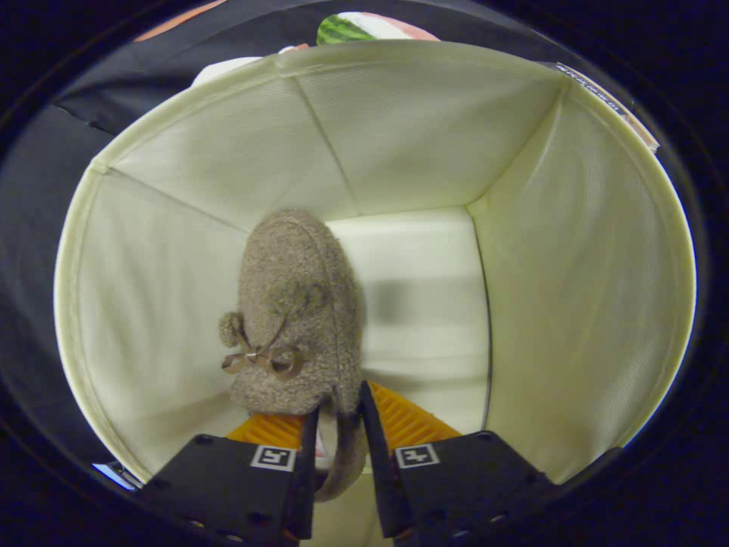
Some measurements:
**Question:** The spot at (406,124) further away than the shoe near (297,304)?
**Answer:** nope

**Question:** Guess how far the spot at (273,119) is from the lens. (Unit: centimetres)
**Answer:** 7.4 centimetres

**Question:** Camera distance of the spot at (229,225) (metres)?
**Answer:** 0.168 metres

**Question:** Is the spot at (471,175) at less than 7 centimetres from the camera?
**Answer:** nope

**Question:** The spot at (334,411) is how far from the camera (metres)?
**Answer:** 0.103 metres

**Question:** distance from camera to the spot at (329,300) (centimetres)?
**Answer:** 11.9 centimetres

